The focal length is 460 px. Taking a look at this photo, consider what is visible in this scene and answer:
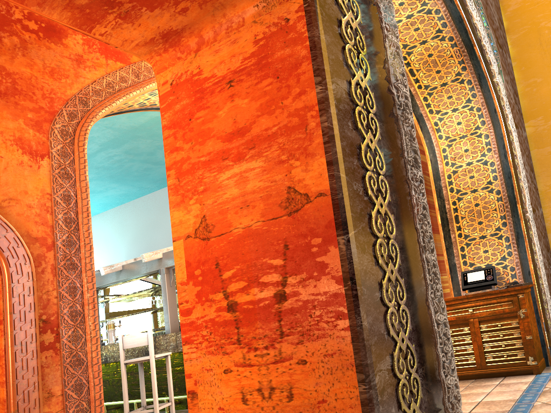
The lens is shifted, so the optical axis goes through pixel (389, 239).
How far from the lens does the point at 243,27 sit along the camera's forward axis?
7.69 feet

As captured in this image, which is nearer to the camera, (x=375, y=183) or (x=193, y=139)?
(x=375, y=183)

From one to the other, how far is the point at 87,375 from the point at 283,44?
11.1ft

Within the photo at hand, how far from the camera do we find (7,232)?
361 centimetres

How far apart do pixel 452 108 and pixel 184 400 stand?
606cm

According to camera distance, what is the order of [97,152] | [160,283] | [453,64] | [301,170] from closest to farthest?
[301,170] < [453,64] < [97,152] < [160,283]

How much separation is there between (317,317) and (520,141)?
5.88 meters

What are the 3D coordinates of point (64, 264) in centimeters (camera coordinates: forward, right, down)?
(395, -277, 22)

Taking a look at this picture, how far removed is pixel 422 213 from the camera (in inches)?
101

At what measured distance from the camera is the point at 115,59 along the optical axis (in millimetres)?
4803

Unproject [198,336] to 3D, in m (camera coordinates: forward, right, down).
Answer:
(2.39, -0.97, 0.51)

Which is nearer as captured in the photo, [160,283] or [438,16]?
[438,16]

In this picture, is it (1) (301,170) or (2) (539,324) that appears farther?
(2) (539,324)

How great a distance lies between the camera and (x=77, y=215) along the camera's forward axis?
412 centimetres

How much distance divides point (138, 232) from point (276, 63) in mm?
9665

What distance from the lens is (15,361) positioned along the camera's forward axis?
349cm

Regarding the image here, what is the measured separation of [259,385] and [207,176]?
1113mm

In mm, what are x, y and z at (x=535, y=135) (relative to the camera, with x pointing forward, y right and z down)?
(7918, 2546, -1790)

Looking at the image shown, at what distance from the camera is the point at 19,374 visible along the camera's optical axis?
350 centimetres

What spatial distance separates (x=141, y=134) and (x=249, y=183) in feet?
20.4

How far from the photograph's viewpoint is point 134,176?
9.12 meters

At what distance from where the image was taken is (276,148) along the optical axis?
86.9 inches

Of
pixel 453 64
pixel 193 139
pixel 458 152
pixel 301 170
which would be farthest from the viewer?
pixel 458 152
